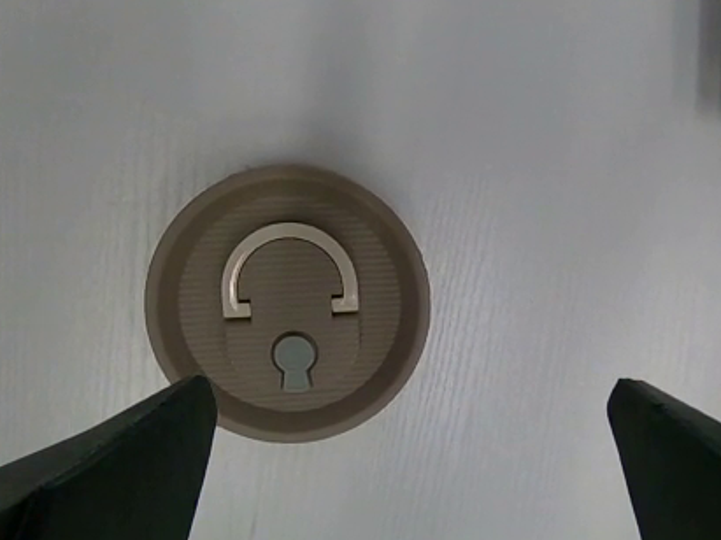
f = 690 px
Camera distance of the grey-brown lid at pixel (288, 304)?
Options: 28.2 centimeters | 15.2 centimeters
28.2 centimeters
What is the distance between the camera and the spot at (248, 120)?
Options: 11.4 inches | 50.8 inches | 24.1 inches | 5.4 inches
11.4 inches
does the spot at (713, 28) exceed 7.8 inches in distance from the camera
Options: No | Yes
Yes
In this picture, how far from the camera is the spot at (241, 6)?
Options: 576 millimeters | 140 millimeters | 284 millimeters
284 millimeters
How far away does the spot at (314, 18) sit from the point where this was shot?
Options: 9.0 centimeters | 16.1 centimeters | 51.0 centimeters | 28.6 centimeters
28.6 centimeters
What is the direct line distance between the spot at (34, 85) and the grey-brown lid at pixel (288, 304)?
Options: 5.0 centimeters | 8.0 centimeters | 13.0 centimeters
13.0 centimeters
